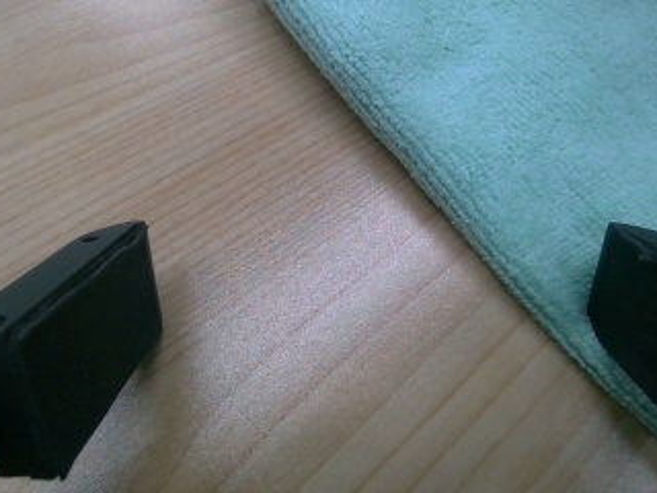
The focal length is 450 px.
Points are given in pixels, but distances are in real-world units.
d(the point at 261,268, the point at 483,383): 2.1 in.
distance camera to the point at 362,38: 4.2 in.
sensor-to-point at 70,42 distance: 5.1 in.
sensor-to-point at 74,309 distance: 2.5 in.
the point at 653,210 depth value: 3.7 in.
the point at 261,268 depth (from camera): 4.0 in.
